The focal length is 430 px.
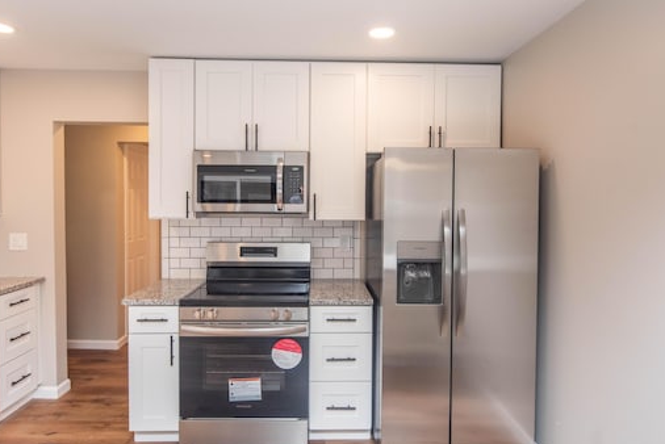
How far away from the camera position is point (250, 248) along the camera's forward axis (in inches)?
118

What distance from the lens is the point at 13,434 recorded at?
106 inches

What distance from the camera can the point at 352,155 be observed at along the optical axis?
9.40 ft

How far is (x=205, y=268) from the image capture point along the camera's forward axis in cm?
317

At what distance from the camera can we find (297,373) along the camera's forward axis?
101 inches

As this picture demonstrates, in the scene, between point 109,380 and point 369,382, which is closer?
point 369,382

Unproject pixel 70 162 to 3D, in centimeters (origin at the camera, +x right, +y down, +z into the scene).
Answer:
(-249, -57, 398)

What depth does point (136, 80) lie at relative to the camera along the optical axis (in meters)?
3.05

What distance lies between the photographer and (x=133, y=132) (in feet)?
13.4

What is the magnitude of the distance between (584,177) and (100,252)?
402cm

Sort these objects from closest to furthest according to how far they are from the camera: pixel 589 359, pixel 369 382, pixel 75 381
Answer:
1. pixel 589 359
2. pixel 369 382
3. pixel 75 381

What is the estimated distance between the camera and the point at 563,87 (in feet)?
7.22

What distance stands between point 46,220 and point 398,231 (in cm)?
256

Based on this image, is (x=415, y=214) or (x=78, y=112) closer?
(x=415, y=214)

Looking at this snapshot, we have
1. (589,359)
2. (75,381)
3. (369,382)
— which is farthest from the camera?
(75,381)

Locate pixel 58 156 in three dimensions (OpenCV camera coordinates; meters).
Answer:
(-2.04, -0.49, 3.12)

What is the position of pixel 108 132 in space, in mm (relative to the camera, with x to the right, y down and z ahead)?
(-2119, -852, 3962)

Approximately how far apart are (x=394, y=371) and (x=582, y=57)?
1848 mm

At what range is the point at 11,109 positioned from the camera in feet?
9.90

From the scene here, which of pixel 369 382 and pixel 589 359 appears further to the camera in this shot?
pixel 369 382

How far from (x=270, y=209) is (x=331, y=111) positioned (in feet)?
2.54

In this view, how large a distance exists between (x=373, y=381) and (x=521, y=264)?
1120 mm

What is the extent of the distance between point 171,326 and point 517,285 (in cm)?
199
